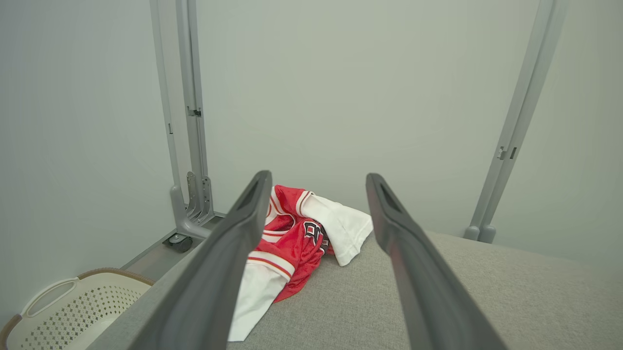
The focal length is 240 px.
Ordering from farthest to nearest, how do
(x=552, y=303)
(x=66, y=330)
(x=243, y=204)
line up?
(x=66, y=330)
(x=552, y=303)
(x=243, y=204)

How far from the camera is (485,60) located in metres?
0.578

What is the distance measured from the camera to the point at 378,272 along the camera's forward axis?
344 mm

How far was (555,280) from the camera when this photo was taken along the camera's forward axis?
0.349 m

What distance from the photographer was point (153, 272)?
2.441 ft

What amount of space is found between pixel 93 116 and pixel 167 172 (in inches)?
10.64

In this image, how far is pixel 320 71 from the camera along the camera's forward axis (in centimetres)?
68.6

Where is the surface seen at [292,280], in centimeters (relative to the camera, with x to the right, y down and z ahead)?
(-2.4, 14.7, 30.5)

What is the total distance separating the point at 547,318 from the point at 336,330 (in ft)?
0.893

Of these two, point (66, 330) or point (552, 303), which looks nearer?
point (552, 303)

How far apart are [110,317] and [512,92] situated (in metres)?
1.180

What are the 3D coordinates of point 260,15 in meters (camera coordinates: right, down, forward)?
(-0.146, -0.437, 0.676)

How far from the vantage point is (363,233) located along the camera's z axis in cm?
39.9

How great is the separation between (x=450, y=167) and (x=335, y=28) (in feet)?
1.669

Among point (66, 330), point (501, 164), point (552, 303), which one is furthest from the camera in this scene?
point (501, 164)

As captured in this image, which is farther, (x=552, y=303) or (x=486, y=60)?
(x=486, y=60)

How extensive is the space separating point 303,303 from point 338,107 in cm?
54.8

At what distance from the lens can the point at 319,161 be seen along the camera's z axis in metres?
0.778

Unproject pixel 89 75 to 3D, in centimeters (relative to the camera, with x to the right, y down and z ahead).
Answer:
(-49.0, -20.2, 50.3)

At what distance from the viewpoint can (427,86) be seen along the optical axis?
0.631 meters

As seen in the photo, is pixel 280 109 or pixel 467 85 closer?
pixel 467 85

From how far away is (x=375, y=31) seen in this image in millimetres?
618

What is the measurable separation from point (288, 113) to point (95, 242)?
61.7cm
